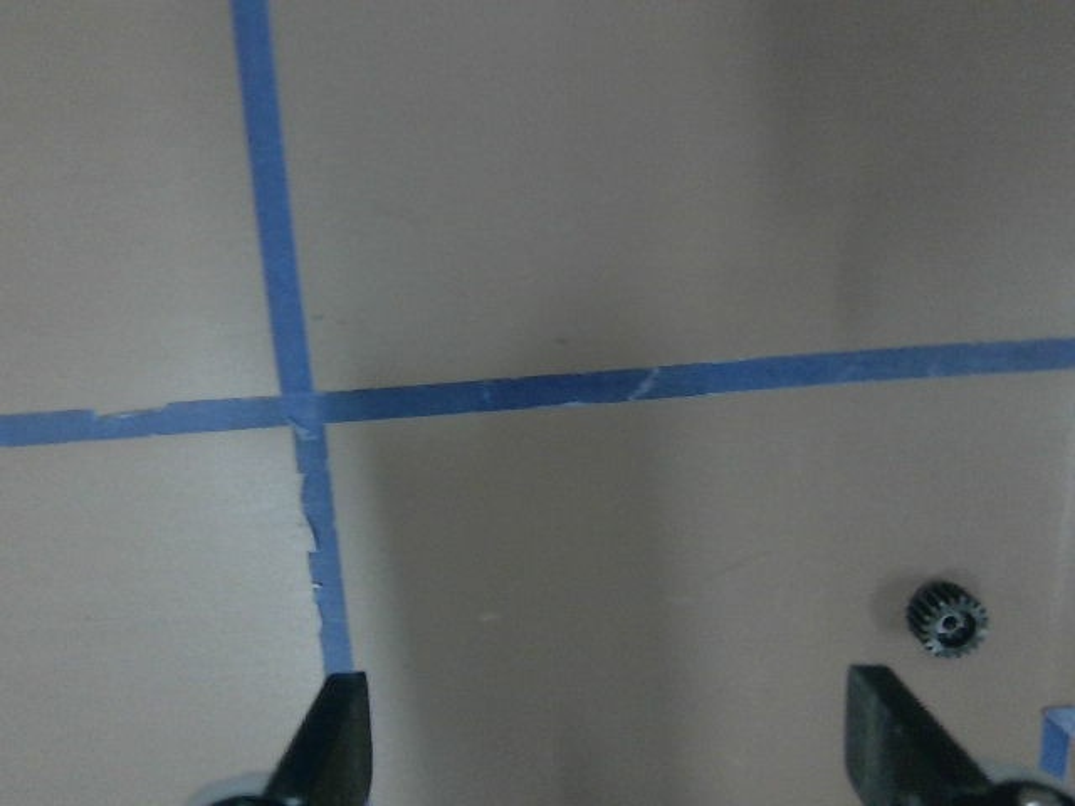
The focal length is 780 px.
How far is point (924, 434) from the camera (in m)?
0.240
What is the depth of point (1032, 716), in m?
0.264
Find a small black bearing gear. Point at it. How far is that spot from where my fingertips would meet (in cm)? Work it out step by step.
Where the fingertips would meet: pixel (602, 685), depth: about 16.0 cm
Small black bearing gear: pixel (946, 617), depth: about 25.0 cm
Ahead = object depth - fingertip depth = 25.0 - 16.0 = 9.0 cm
Right of the fingertips: about 11.8 cm
Down from the fingertips: about 1.0 cm
Total distance = sqrt(ahead^2 + right^2 + down^2) = sqrt(9.0^2 + 11.8^2 + 1.0^2) = 14.9 cm
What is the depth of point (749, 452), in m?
0.241
